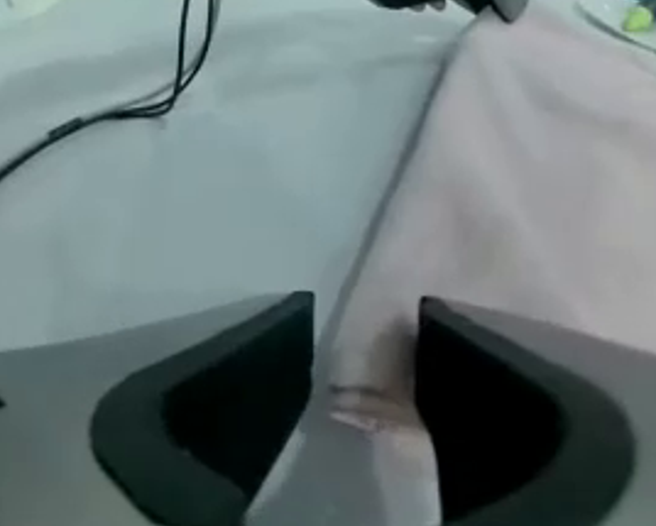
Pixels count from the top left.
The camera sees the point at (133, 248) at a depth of 15 cm.
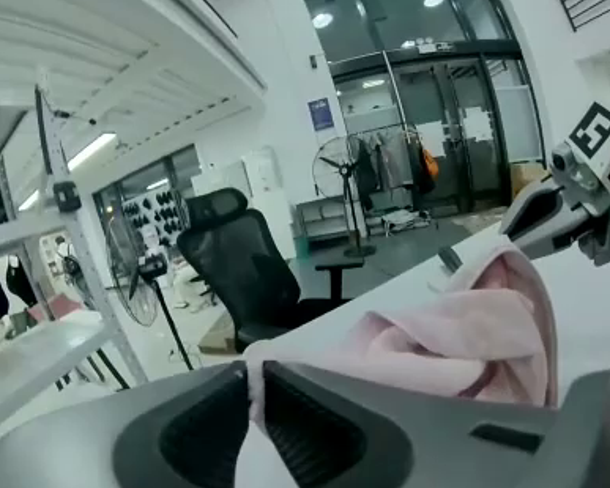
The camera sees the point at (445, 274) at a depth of 58 cm.
